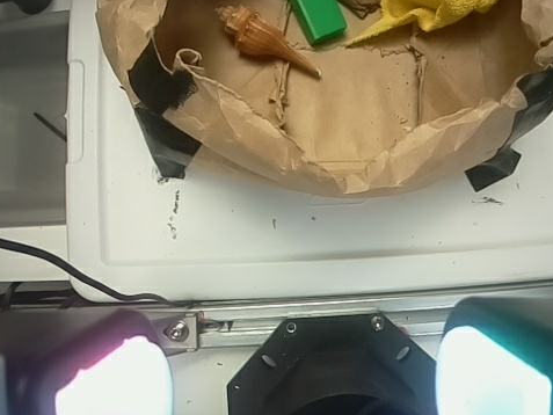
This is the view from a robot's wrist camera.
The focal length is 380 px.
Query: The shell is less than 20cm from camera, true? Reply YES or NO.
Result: NO
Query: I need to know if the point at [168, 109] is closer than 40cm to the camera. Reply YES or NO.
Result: YES
